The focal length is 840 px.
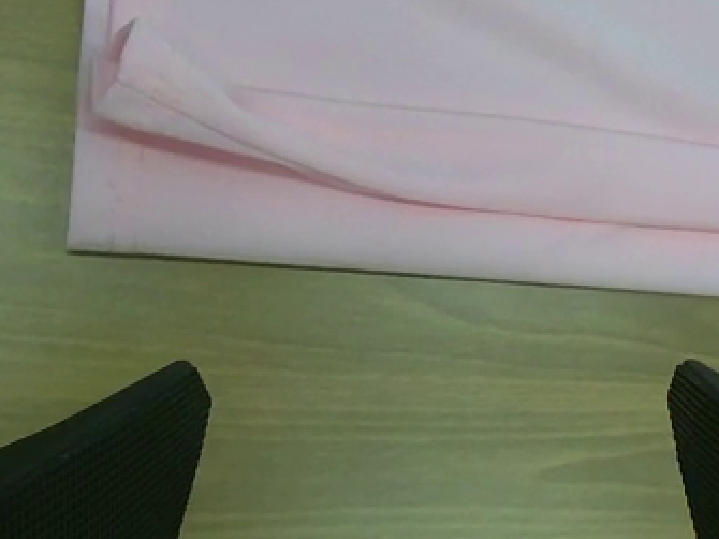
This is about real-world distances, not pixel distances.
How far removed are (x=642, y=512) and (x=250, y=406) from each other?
0.169 meters

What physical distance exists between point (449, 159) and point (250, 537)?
14.9 centimetres

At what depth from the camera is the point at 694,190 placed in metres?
0.343

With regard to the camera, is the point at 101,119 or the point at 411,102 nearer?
the point at 101,119

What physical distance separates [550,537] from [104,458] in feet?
0.810

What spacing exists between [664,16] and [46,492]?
0.325m

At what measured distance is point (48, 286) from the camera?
268 mm

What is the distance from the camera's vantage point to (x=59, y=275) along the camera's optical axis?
0.881 feet

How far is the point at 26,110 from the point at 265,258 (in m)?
0.084

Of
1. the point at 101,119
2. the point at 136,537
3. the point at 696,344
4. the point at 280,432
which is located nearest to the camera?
the point at 136,537

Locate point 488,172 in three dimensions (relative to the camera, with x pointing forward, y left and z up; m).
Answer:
(0.314, -0.049, 0.036)

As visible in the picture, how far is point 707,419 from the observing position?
0.121 metres

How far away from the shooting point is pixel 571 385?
1.068 ft

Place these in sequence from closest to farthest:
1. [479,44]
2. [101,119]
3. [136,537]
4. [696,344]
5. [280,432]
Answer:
[136,537] < [101,119] < [280,432] < [479,44] < [696,344]

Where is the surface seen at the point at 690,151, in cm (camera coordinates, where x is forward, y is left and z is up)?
(34.3, -14.1, 5.0)

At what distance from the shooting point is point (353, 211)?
297 millimetres

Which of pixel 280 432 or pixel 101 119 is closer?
pixel 101 119

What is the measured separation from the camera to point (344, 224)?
296 mm

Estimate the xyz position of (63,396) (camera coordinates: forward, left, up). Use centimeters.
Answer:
(26.8, 8.9, -3.9)

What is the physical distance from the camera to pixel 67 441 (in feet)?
0.358

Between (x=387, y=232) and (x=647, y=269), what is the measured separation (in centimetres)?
11.4

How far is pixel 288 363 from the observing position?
29.0 cm
